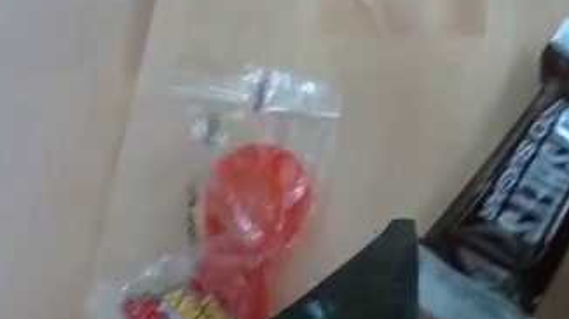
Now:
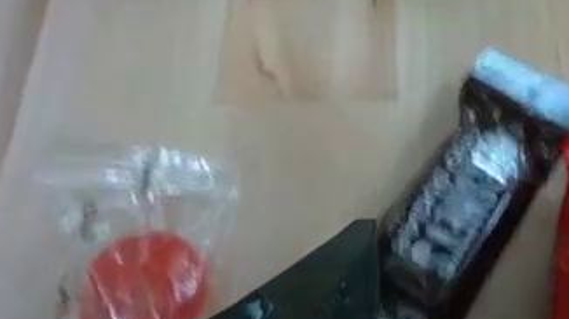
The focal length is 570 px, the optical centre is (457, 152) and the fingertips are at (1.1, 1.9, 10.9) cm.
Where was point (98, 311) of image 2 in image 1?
[223, 207]
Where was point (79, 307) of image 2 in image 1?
[206, 204]
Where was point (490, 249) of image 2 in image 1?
out of view
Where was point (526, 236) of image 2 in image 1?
out of view
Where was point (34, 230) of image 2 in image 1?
[167, 135]
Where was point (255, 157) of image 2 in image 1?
[355, 84]
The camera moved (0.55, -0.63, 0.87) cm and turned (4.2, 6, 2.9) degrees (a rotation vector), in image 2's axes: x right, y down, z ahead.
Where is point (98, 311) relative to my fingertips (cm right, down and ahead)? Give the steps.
Match in image 1: (223, 207)
Lens distortion: small
With the camera's turn undone = (223, 207) rotated by (-4.2, -6, -2.9) degrees = (151, 268)
Disparity in x = 151 - 98 = 53 px
Pixels from centre = 151 - 457 = -306 px
Depth = (focal length * move right - pixels from centre * move ahead) / disparity = (570 * 0.55 - (-306) * 0.87) / 53 = (313.5 - (-266.22)) / 53 = 579.72 / 53 = 10.9 cm
Right of the camera = (x - centre x) * depth / focal length = (98 - 457) * 10.9 / 570 = -6.9 cm
Down from the camera = (y - centre y) * depth / focal length = (311 - 152) * 10.9 / 570 = 3.0 cm
Offset = (right, down, depth) - fingertips = (-6.9, 3.0, 10.9) - (1.1, 1.9, 10.9) = (-8.0, 1.1, 0.0) cm
Would closing now pinch that exact spot? no
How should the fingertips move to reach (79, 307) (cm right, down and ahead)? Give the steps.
Match in image 1: (206, 204)
Lens distortion: small
With the camera's turn undone = (206, 204) rotated by (-4.2, -6, -2.9) degrees = (132, 266)
Disparity in x = 132 - 79 = 53 px
Pixels from centre = 132 - 457 = -325 px
Depth = (focal length * move right - pixels from centre * move ahead) / disparity = (570 * 0.55 - (-325) * 0.87) / 53 = (313.5 - (-282.75)) / 53 = 596.25 / 53 = 11.2 cm
Right of the camera = (x - centre x) * depth / focal length = (79 - 457) * 11.2 / 570 = -7.4 cm
Down from the camera = (y - centre y) * depth / focal length = (307 - 152) * 11.2 / 570 = 3.0 cm
Offset = (right, down, depth) - fingertips = (-7.4, 3.0, 11.2) - (1.1, 1.9, 10.9) = (-8.5, 1.1, 0.3) cm
Would closing now pinch that exact spot? no
